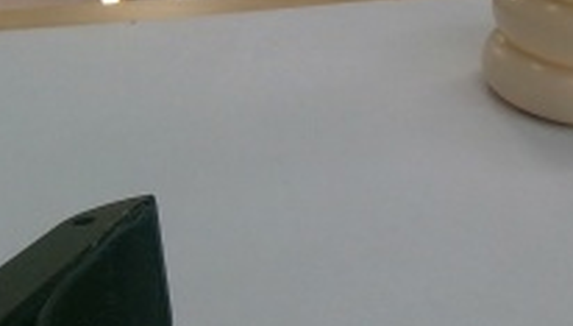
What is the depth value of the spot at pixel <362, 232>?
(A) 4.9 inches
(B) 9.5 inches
(B) 9.5 inches

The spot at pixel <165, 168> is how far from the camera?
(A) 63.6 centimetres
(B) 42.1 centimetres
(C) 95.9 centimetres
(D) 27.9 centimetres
(D) 27.9 centimetres

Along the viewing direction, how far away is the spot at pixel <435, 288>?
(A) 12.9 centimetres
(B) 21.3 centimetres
(B) 21.3 centimetres

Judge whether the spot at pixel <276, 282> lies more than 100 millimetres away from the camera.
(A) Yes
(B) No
(A) Yes

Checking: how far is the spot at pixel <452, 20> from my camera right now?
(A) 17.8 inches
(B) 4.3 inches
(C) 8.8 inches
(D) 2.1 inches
(A) 17.8 inches

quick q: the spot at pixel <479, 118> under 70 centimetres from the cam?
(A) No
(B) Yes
(B) Yes

